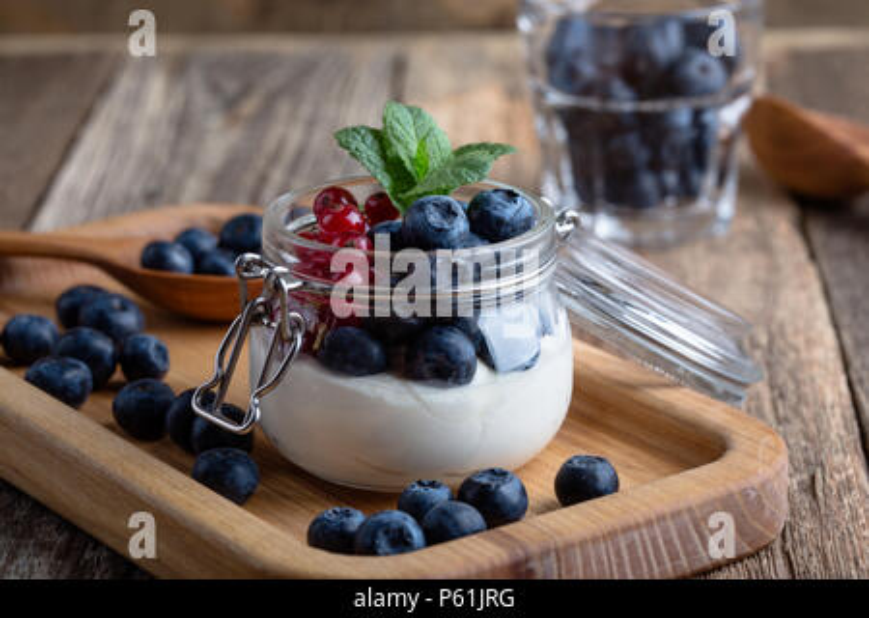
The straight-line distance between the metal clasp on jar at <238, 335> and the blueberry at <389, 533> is 84 mm.
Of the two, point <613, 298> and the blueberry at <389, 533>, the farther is point <613, 298>.
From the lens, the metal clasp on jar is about 509 mm away.
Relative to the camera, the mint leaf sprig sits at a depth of 516 mm.
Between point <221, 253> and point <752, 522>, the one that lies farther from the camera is point <221, 253>.
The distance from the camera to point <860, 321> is 648 mm.
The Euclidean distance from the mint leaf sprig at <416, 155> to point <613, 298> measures 70 mm.
